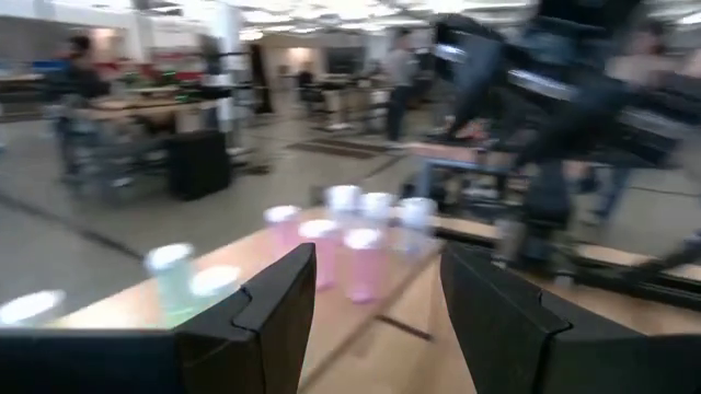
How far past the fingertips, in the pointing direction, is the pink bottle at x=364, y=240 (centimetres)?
17.8 centimetres

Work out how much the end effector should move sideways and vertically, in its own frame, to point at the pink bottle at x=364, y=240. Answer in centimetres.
left: 0.1 centimetres and down: 8.1 centimetres

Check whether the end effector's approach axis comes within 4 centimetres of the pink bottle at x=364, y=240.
no

